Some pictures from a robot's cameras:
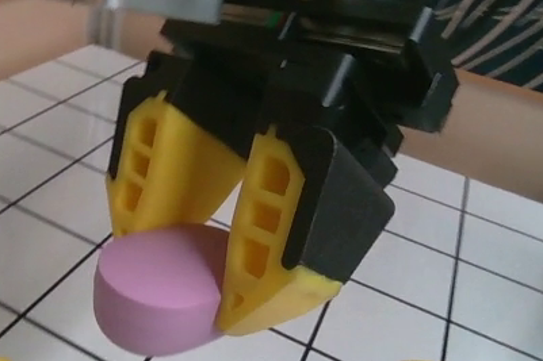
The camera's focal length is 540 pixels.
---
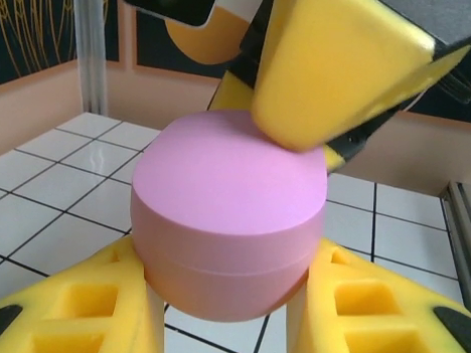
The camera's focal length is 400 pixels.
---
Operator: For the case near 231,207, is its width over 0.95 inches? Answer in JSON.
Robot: {"answer": true}
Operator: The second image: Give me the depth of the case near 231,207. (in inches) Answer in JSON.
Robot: {"answer_in": 2.7}
